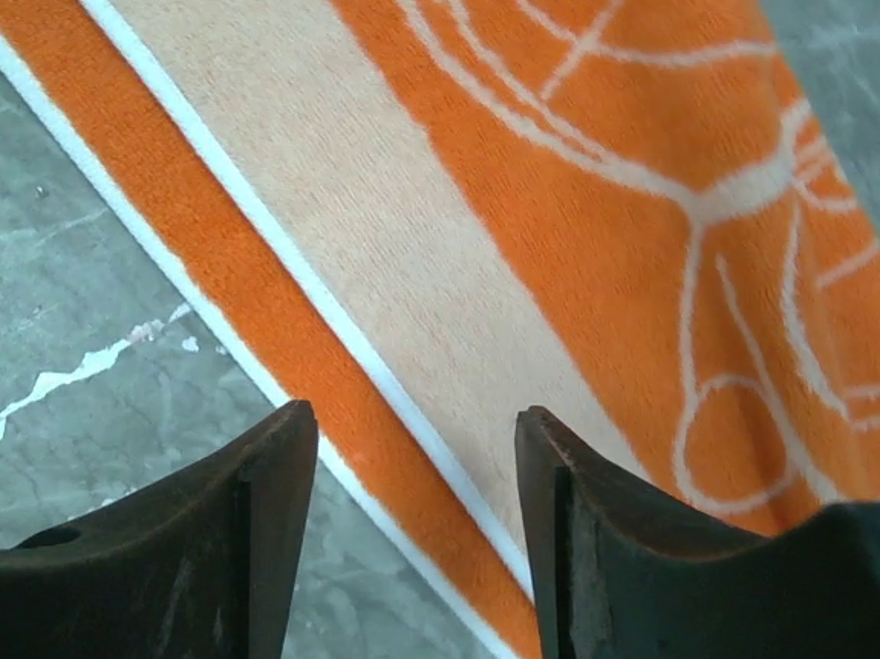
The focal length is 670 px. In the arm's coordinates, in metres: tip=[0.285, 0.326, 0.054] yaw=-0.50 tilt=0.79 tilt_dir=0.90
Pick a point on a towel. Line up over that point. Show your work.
Towel: at (475, 182)
Going straight down, the gripper lands at: (398, 391)
Offset right in the image ≈ 0.021 m
Offset up in the image ≈ 0.057 m
Image right, in the arm's axes = (cos(yaw), sin(yaw)) = (cos(-0.50), sin(-0.50)) = (0.878, -0.479)
Image up, in the arm's axes = (-sin(yaw), cos(yaw)) = (0.479, 0.878)
Move = offset right × image right + offset up × image up = 0.021 × (0.878, -0.479) + 0.057 × (0.479, 0.878) = (0.046, 0.040) m
Target = tip + move = (0.285, 0.326) + (0.046, 0.040) = (0.331, 0.366) m
Length of the move = √(0.046² + 0.040²) = 0.061 m
Already lined up (within 0.02 m)? 0.061 ≥ 0.02, so no
